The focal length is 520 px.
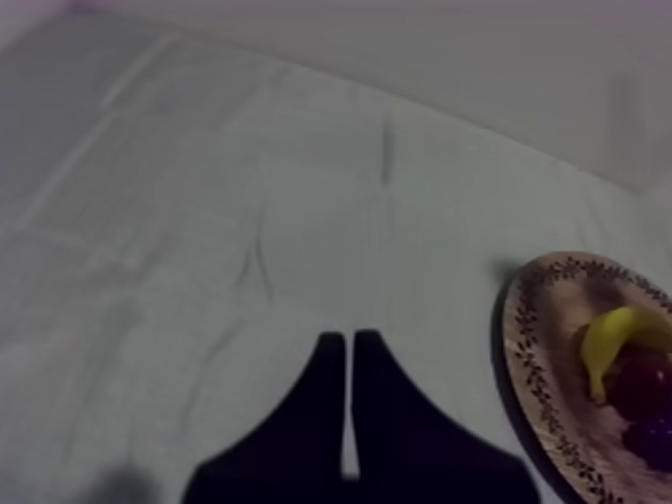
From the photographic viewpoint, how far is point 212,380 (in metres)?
0.313

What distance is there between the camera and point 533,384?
0.349 meters

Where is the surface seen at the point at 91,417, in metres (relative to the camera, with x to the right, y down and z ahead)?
(-0.145, 0.098, 0.272)

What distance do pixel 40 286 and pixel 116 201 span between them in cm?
10.3

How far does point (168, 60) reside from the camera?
0.574m

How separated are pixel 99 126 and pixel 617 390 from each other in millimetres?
517

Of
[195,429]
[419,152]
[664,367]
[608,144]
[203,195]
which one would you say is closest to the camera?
[195,429]

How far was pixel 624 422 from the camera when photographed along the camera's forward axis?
1.117 feet

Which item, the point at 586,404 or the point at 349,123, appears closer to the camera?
the point at 586,404

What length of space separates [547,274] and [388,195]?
0.556 feet

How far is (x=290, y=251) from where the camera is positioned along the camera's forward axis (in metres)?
0.410

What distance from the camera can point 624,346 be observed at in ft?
1.253

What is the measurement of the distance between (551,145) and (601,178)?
97 mm

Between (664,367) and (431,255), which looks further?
(431,255)

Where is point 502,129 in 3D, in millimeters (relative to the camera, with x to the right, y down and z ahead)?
(224, -166, 663)

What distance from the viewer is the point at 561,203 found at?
58.9cm

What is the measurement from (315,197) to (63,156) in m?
0.236

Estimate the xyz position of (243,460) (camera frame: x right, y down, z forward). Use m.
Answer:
(-0.013, 0.030, 0.069)

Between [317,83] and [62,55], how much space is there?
321 mm

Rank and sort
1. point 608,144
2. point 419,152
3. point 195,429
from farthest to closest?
point 608,144 > point 419,152 > point 195,429

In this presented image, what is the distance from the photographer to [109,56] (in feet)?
1.804

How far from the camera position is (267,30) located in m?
0.622

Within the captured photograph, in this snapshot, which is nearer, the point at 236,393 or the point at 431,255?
the point at 236,393
